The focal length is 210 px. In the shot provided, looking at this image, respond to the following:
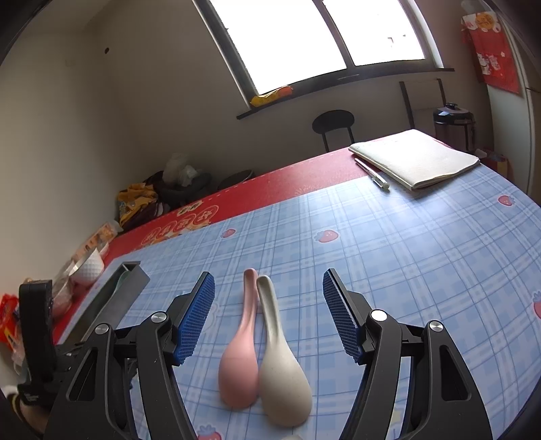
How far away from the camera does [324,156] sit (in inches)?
19.72

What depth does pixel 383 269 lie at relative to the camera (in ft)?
0.567

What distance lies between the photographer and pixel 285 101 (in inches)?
41.21

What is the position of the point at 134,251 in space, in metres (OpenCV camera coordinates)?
(-0.386, 0.077, 0.521)

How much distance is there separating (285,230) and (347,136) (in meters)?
1.023

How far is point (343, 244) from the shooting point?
0.740 ft

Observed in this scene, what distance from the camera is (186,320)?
76mm

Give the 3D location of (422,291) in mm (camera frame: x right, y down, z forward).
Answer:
(130, 55, 133)

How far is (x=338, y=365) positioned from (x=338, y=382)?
0.015m

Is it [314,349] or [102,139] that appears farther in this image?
[102,139]

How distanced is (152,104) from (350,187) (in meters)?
1.419

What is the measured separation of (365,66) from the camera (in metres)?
0.924

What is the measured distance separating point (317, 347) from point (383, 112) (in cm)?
131.9

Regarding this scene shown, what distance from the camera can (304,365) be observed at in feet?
0.432

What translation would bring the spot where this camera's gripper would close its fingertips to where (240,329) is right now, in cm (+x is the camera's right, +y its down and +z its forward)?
(-2.5, 5.9, 4.5)

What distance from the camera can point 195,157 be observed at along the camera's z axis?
128.0cm

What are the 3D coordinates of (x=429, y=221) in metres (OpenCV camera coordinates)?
(0.186, -0.004, 0.186)

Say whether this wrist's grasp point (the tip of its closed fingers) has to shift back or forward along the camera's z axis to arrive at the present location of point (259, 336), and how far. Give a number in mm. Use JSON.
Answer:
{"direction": "forward", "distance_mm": 41}

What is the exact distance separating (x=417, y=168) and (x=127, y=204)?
122.4 centimetres

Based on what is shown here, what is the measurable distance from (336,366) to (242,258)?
0.636 feet

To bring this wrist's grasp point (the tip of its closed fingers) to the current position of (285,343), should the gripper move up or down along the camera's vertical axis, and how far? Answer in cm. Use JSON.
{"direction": "down", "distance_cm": 5.7}

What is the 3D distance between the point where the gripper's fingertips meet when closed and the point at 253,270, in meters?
0.100

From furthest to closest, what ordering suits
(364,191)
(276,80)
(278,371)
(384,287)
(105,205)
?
(276,80), (105,205), (364,191), (384,287), (278,371)

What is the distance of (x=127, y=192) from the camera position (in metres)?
1.023

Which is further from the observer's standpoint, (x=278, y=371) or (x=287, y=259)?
(x=287, y=259)

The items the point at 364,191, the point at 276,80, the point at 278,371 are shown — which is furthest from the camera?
the point at 276,80
